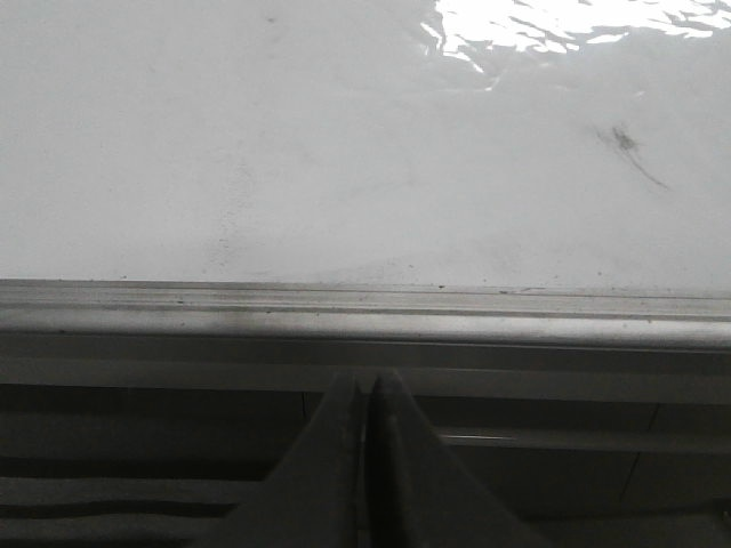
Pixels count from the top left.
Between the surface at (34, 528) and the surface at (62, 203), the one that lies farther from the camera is the surface at (34, 528).
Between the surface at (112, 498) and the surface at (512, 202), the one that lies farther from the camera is the surface at (112, 498).
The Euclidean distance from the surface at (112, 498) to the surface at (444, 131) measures 0.303 meters.
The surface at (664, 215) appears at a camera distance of 0.209 meters.
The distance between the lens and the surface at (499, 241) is 0.212 meters.
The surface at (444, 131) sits 0.218 meters from the camera.
